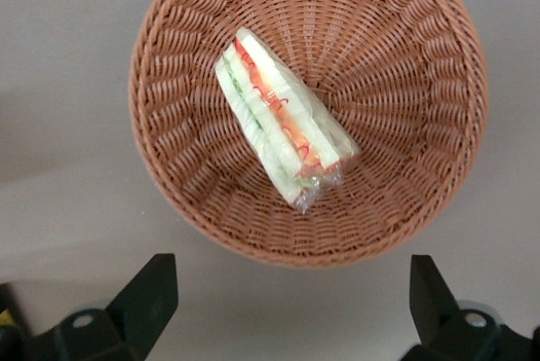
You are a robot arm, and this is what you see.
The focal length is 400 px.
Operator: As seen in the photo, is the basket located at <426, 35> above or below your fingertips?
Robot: above
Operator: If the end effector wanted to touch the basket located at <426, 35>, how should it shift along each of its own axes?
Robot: 3.9 inches right, 4.1 inches up, 7.6 inches forward
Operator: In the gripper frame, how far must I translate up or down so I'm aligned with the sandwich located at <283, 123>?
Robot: 1.5 inches up
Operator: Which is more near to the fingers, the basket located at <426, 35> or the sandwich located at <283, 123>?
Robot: sandwich
